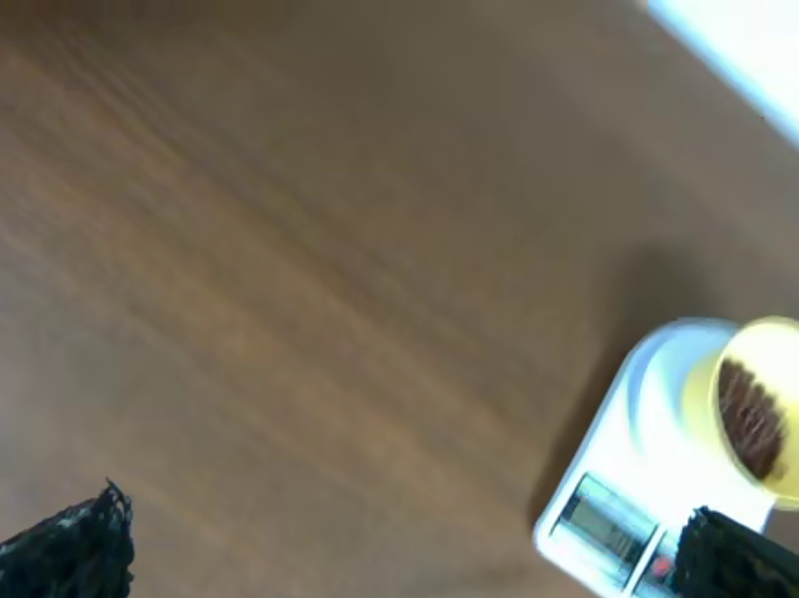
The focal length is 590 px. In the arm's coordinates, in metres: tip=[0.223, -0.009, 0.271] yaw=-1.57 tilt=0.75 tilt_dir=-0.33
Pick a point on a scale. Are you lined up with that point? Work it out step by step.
Scale: pixel (615, 520)
Where the gripper would land, going straight down: (275, 492)
Error right in the picture ≈ 0.227 m
Error up in the picture ≈ -0.017 m
Picture right, in the arm's axes = (cos(yaw), sin(yaw)) = (cos(-1.57), sin(-1.57)) = (0.001, -1.000)
Picture up, in the arm's axes = (-sin(yaw), cos(yaw)) = (1.000, 0.001)
Move = error right · picture right + error up · picture up = 0.227 · (0.001, -1.000) + (-0.017) · (1.000, 0.001) = (-0.017, -0.227) m
Target = tip + move = (0.223, -0.009) + (-0.017, -0.227) = (0.206, -0.236) m
Length of the move = √((-0.017)² + (-0.227)²) = 0.228 m
Lined up (within 0.02 m)? 0.228 ≥ 0.02, so no
